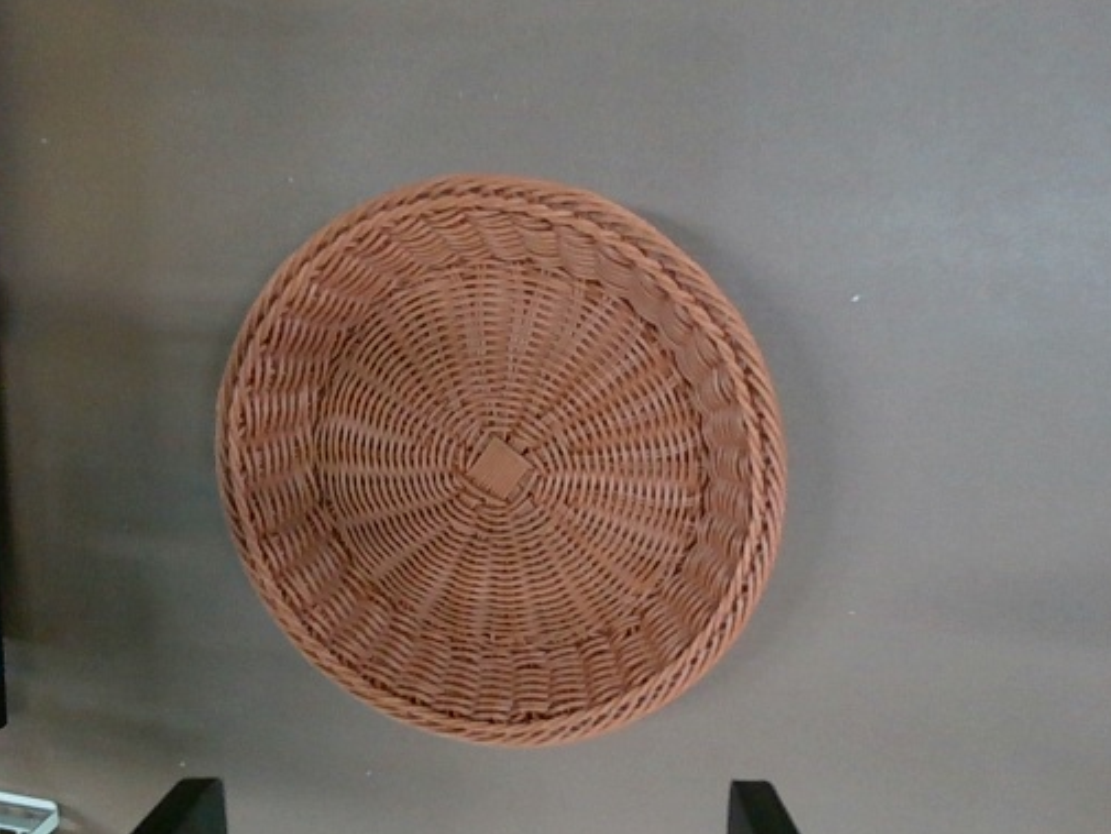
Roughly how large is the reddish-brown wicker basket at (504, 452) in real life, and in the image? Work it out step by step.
Actual size ≈ 28.9 cm
Opposite edges: (218, 461), (784, 461)
Apparent size = 784 - 218 = 566 px
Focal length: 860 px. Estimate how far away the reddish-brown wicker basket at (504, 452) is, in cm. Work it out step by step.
Depth = focal length · actual size / apparent size = 860 · 28.9 / 566 = 43.9 cm
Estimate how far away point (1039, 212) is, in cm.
39.8
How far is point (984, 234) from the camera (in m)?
0.405
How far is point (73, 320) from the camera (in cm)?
49.9
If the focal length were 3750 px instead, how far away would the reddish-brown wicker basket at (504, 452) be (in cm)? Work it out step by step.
Depth = focal length · actual size / apparent size = 3750 · 28.9 / 566 = 191.5 cm
